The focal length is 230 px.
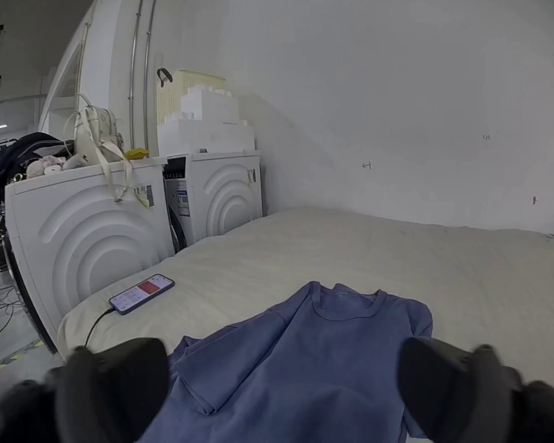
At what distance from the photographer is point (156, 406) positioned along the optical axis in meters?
0.061

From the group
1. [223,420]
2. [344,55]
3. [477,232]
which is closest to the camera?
[223,420]

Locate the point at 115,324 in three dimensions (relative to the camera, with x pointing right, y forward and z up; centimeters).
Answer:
(-33.9, 38.2, -21.0)

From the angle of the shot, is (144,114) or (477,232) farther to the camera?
(144,114)

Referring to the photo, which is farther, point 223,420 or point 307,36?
point 307,36

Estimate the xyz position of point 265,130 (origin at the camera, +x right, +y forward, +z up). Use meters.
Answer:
(-0.079, 1.424, 0.580)

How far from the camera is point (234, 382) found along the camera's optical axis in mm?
274

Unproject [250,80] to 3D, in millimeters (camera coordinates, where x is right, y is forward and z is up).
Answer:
(-178, 1377, 942)

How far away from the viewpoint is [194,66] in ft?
5.198

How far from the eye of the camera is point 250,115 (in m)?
1.447

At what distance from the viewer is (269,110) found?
1.373 m

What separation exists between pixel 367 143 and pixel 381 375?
3.759ft

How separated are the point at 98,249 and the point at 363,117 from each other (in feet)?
4.257

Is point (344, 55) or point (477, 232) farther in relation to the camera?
point (344, 55)

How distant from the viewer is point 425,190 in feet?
3.417

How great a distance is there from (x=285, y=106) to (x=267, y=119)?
14.9 cm

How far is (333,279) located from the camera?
54.8 centimetres

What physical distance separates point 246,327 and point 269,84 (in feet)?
4.632

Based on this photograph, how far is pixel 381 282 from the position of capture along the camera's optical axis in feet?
1.689

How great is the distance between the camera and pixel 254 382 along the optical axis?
26.4 cm

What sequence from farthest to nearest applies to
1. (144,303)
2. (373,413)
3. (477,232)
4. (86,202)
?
1. (477,232)
2. (86,202)
3. (144,303)
4. (373,413)

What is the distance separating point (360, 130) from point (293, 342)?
1.134 m

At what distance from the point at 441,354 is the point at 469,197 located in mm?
1270
